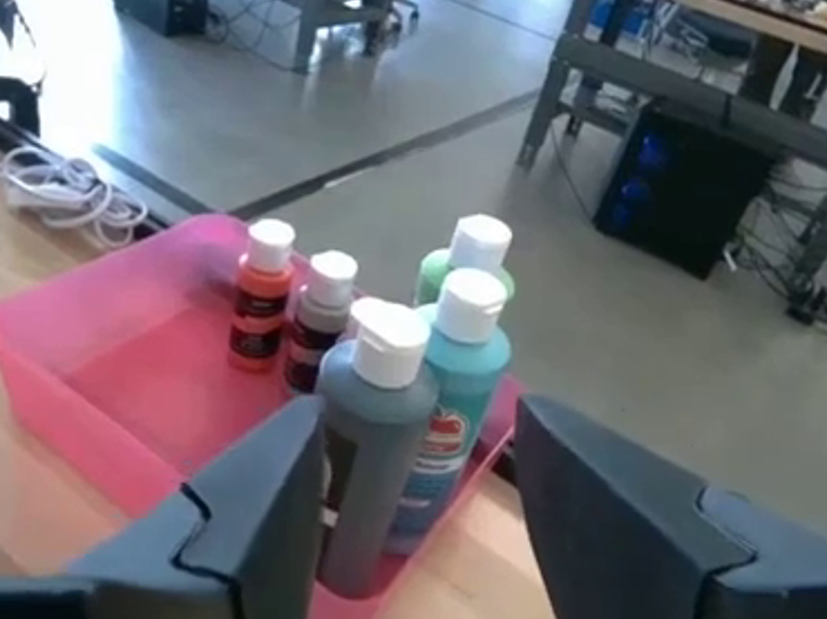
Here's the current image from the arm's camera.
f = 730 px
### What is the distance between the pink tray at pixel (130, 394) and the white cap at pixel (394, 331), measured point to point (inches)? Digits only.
9.1

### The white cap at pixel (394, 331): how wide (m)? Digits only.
0.027

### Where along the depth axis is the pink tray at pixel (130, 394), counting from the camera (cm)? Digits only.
44.2

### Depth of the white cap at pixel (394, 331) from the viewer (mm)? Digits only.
276

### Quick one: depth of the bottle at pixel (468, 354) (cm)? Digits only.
31.5

